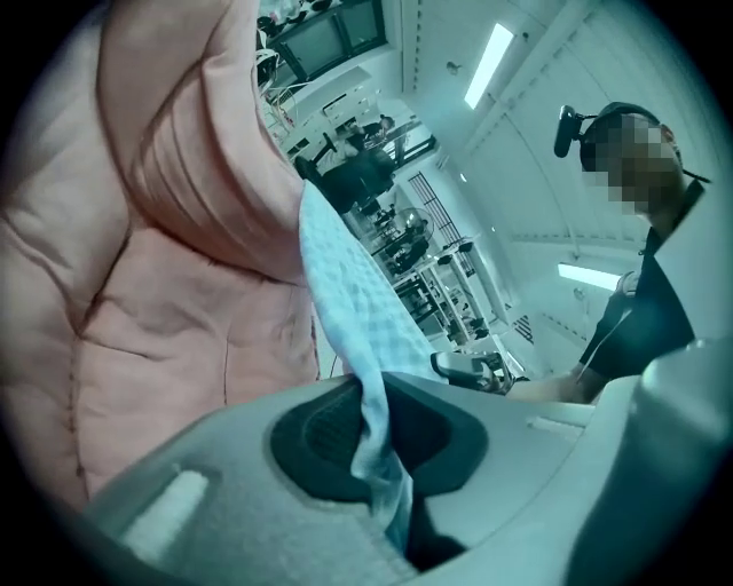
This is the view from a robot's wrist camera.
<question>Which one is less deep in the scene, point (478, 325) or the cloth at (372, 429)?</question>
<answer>cloth at (372, 429)</answer>
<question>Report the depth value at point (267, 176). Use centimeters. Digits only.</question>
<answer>20.0</answer>
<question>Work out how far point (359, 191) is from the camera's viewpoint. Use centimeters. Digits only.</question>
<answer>137.3</answer>
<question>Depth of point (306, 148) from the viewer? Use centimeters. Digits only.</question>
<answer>246.3</answer>
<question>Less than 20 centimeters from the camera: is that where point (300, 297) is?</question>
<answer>No.</answer>
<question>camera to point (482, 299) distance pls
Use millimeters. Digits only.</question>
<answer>3691</answer>
